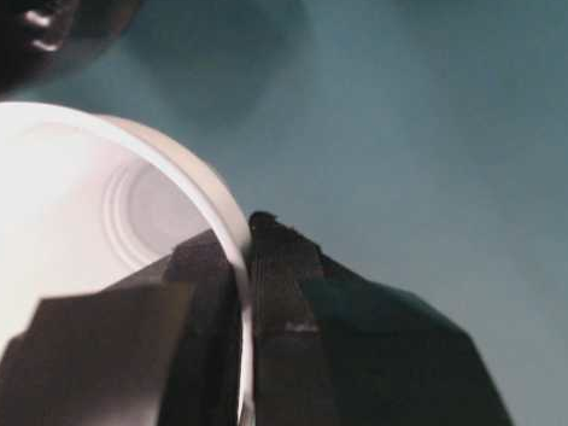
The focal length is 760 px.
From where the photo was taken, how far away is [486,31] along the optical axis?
220 mm

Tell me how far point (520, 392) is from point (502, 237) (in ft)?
0.190

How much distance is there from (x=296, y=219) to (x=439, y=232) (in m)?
0.046

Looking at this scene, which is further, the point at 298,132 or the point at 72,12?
the point at 298,132

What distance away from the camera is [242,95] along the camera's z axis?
0.766ft

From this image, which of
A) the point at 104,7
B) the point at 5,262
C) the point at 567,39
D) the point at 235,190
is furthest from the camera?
the point at 235,190

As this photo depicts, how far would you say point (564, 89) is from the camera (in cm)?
22.3

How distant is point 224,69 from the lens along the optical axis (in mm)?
231

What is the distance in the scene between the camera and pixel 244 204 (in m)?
0.245

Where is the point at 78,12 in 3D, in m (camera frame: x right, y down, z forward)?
(-0.046, -0.045, 0.170)

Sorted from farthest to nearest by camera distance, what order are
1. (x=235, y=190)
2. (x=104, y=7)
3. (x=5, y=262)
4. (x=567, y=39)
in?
(x=235, y=190) → (x=567, y=39) → (x=104, y=7) → (x=5, y=262)

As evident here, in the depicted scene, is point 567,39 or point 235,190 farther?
point 235,190

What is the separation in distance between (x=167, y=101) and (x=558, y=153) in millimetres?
122

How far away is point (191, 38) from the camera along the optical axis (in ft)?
0.752

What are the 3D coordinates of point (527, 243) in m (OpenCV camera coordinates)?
(0.078, 0.010, 0.240)

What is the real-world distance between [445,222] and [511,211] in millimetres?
21

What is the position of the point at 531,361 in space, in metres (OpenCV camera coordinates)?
(0.084, 0.050, 0.253)

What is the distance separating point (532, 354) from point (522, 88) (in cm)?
9.0

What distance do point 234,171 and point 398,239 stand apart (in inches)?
2.24

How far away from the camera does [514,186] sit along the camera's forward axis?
0.235m

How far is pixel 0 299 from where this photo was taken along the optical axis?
0.507 feet

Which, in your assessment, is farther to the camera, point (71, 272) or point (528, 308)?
point (528, 308)

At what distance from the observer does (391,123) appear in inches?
9.13
